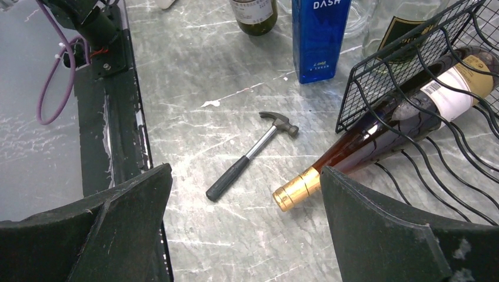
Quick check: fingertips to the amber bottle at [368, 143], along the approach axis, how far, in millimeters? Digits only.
115
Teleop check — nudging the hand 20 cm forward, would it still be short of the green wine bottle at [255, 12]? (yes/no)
Yes
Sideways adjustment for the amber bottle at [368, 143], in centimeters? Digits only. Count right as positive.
14.4
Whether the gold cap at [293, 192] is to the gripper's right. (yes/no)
Yes
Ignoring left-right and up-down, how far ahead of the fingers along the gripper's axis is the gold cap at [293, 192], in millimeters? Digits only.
69
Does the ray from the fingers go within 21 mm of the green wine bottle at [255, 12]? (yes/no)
No
